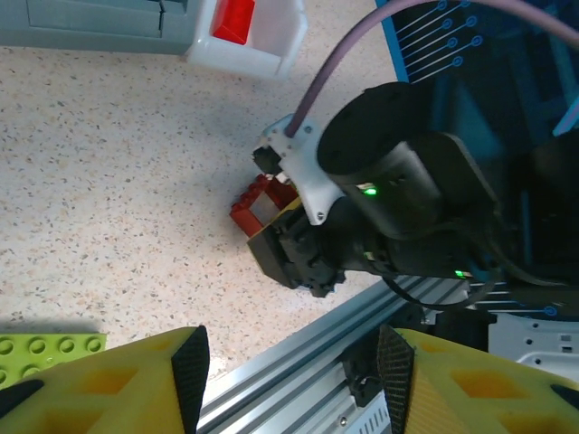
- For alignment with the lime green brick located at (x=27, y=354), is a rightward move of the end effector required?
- No
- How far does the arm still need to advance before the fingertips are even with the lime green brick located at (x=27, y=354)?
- 81 millimeters or so.
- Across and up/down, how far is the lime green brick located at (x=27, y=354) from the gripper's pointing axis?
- It's 163 millimeters left and 99 millimeters down.
